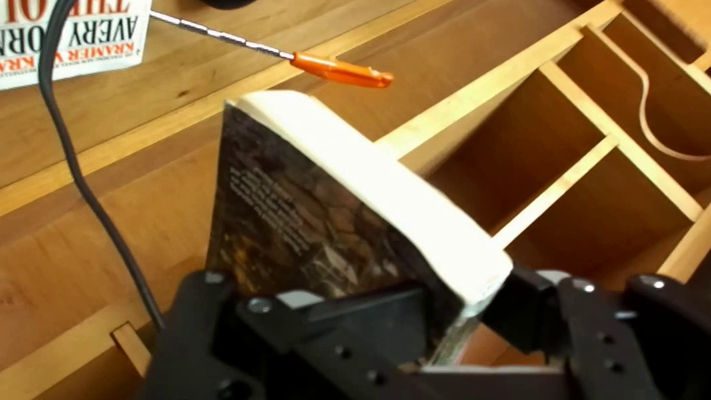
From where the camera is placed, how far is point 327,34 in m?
0.45

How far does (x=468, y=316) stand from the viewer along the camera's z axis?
0.450 feet

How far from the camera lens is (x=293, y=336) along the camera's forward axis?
3.94 inches

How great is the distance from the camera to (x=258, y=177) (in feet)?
0.56

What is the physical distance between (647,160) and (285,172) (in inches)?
12.36

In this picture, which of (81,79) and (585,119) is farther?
(585,119)

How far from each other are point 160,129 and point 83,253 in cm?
10.8

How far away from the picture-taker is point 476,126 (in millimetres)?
404

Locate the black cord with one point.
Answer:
(78, 178)

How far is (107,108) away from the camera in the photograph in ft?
1.08

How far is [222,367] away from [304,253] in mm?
79

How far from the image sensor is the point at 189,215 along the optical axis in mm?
390

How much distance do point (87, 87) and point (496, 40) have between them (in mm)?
460

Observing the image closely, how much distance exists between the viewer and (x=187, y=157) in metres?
0.41

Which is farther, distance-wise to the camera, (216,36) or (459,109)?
(459,109)

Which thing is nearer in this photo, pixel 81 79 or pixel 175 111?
pixel 81 79

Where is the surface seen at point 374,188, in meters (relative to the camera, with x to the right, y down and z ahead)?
(0.006, -0.003, 0.149)

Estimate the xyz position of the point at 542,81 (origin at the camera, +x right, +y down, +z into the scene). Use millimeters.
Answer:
(143, -91, 380)
